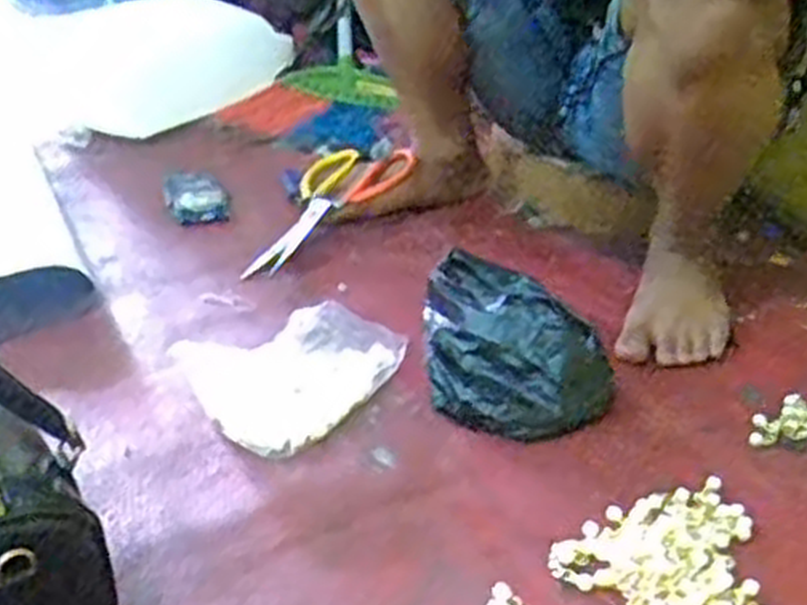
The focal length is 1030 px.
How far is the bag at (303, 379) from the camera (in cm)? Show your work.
Edge pixels: (196, 400), (407, 342)
Physical span ≈ 19.3 cm
Apparent span = sqrt((407 - 196)^2 + (400 - 342)^2) = 219 px
Depth = focal length * physical span / apparent span = 1030 * 19.3 / 219 = 90.8 cm
